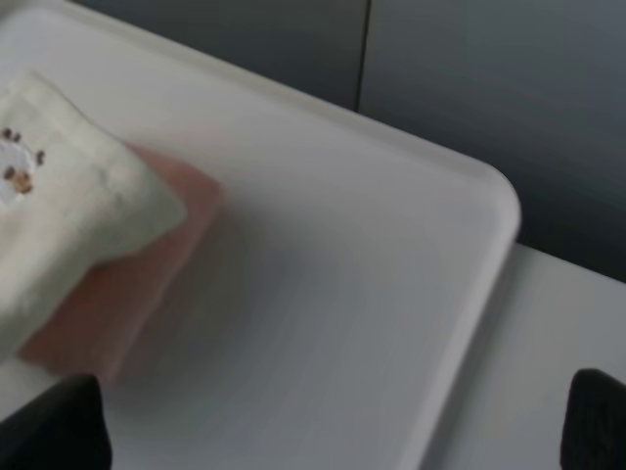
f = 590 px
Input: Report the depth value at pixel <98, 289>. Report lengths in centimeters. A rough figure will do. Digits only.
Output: 34
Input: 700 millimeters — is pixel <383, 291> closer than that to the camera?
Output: Yes.
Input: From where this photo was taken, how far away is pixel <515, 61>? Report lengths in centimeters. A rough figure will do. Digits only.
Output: 39
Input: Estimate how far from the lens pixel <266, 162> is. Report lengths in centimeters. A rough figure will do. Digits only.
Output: 39
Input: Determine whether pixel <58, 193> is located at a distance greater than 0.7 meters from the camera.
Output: No.
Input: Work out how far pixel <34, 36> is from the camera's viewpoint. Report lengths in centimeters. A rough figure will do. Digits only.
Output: 43
